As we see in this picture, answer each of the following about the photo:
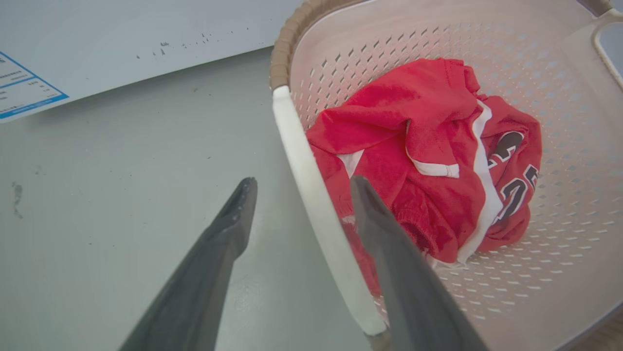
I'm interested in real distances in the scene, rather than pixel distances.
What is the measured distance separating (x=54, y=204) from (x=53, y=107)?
0.11m

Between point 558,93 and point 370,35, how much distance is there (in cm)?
22.0

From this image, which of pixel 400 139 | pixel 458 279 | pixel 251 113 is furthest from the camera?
pixel 251 113

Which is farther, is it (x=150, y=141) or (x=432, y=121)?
(x=150, y=141)

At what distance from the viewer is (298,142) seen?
120mm

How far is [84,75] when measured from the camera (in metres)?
0.23

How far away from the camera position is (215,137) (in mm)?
288

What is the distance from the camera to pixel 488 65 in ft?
0.90

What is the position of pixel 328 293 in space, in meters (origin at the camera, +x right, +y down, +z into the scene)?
(0.019, 0.136, 0.259)

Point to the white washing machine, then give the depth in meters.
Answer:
(98, 39), 0.205 meters

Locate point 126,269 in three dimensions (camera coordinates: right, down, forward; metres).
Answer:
(-0.195, 0.108, 0.245)

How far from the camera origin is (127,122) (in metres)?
0.28

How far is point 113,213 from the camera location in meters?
0.26

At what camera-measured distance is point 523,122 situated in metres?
0.26

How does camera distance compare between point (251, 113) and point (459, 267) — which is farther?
point (251, 113)

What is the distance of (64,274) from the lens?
23.7 centimetres

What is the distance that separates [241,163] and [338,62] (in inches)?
6.15
